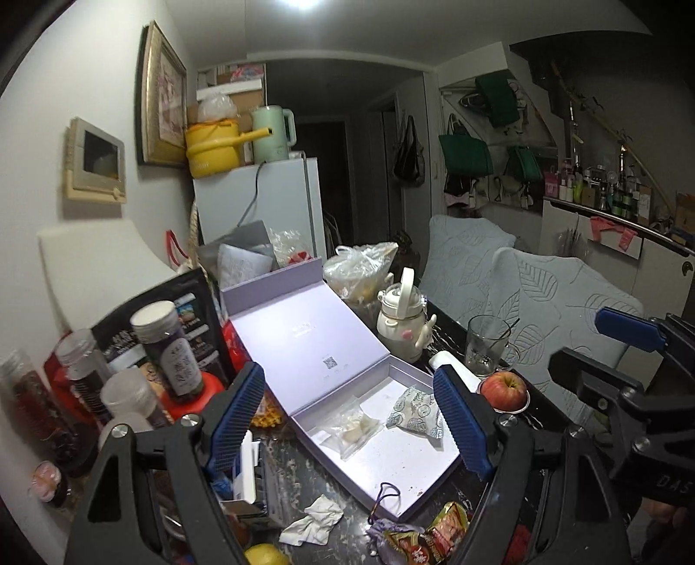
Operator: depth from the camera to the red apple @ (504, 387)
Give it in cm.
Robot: Around 34.1 cm.
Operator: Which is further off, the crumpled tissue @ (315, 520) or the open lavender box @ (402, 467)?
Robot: The open lavender box.
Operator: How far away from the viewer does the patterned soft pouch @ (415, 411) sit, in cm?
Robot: Around 37.9 cm.
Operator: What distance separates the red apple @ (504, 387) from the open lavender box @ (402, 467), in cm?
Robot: Around 19.6 cm.
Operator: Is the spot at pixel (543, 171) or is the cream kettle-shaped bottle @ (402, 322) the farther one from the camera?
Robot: The spot at pixel (543, 171).
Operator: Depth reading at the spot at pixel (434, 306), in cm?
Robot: Around 75.4 cm.
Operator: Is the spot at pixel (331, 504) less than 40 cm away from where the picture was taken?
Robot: Yes.
